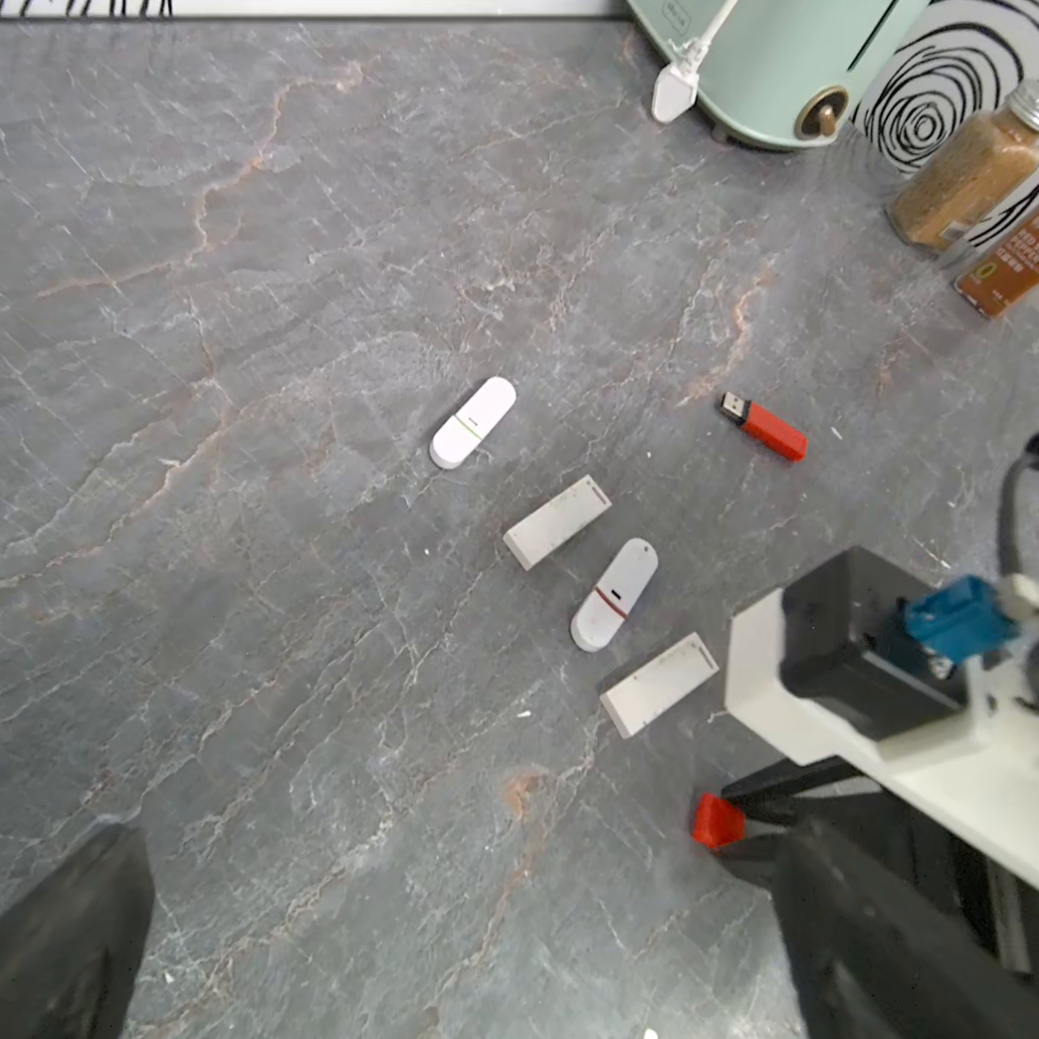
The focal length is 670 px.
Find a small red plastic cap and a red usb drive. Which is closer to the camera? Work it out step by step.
Small red plastic cap: at (721, 822), depth ≈ 25.6 cm
Red usb drive: at (767, 428), depth ≈ 37.7 cm
Compare the depths: 25.6 < 37.7
Answer: small red plastic cap
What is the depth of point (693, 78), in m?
0.50
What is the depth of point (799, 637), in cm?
16.4
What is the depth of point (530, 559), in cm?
28.7
